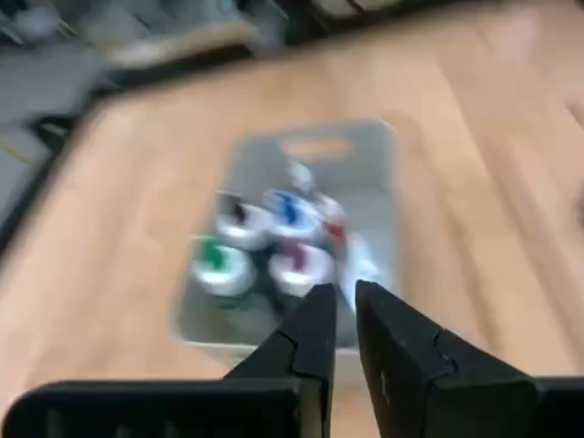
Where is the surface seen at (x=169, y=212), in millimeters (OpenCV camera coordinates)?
(-137, -7, 446)

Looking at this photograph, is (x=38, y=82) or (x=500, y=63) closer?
(x=500, y=63)

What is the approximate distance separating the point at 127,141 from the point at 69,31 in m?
4.047

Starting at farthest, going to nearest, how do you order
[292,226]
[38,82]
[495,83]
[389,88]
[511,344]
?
[38,82] → [389,88] → [495,83] → [511,344] → [292,226]

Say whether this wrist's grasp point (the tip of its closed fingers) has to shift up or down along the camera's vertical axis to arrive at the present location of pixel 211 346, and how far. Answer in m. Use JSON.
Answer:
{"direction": "down", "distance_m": 0.058}

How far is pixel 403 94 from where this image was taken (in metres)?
0.473

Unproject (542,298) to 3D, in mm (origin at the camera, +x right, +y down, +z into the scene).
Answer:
(180, 57, 276)

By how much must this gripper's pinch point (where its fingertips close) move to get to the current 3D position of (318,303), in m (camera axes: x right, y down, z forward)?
(-0.008, -0.001, -0.020)

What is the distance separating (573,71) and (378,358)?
19.04 inches

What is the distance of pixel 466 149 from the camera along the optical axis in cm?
38.8

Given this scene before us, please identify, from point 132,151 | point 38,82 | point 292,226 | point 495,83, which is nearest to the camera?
point 292,226

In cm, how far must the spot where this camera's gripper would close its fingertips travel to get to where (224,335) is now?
18.8

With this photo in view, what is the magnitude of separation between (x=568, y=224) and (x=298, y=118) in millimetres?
314

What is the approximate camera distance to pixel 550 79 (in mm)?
420

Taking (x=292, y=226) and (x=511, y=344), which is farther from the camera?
(x=511, y=344)

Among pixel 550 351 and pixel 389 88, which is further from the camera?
pixel 389 88

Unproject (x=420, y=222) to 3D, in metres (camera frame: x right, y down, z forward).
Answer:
(0.114, 0.003, 0.346)

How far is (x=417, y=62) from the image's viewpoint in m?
0.509

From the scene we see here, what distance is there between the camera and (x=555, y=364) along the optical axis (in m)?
0.247

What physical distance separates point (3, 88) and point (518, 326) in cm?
412.8

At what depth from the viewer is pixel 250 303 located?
0.254 m

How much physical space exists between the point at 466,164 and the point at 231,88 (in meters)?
0.367

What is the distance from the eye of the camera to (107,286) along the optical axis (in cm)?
39.9

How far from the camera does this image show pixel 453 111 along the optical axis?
42.9 cm

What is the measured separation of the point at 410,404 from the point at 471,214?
1.004 ft

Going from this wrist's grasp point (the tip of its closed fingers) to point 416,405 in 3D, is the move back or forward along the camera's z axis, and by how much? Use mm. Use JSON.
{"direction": "back", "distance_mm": 46}

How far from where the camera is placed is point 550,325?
263 millimetres
